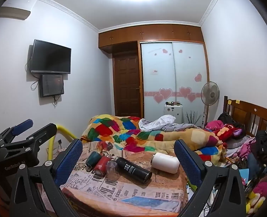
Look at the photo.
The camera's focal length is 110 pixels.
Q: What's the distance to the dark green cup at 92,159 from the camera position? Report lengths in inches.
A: 20.2 inches from the camera.
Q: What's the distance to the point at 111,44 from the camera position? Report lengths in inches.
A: 90.0 inches from the camera.
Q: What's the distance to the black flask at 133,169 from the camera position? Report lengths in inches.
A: 17.2 inches from the camera.
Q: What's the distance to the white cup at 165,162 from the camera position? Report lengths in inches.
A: 17.8 inches from the camera.
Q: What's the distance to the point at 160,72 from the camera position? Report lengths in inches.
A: 87.3 inches from the camera.
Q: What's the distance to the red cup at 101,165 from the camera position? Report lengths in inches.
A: 18.4 inches from the camera.
